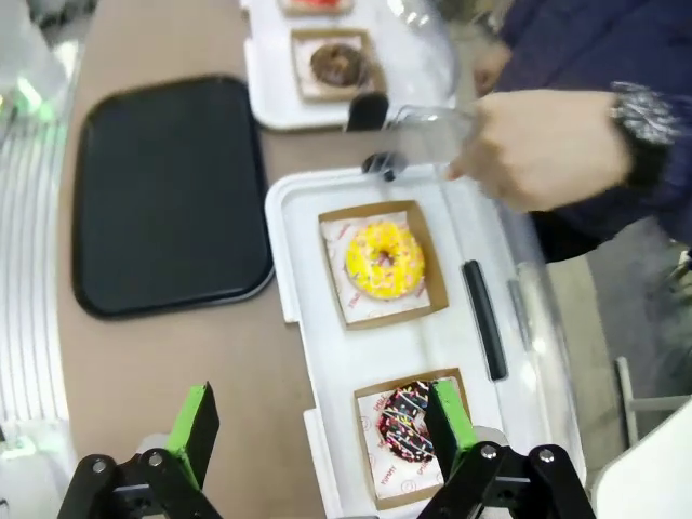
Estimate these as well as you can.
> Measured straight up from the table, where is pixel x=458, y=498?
0.364 m
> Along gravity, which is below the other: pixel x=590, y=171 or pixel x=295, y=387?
Pixel x=295, y=387
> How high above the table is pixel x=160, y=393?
0.000 m
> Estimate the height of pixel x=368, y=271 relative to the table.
0.041 m
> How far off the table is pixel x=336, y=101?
0.018 m
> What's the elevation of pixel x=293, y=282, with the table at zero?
0.022 m
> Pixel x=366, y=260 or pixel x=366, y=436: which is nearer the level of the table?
Pixel x=366, y=436
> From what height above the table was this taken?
0.453 m
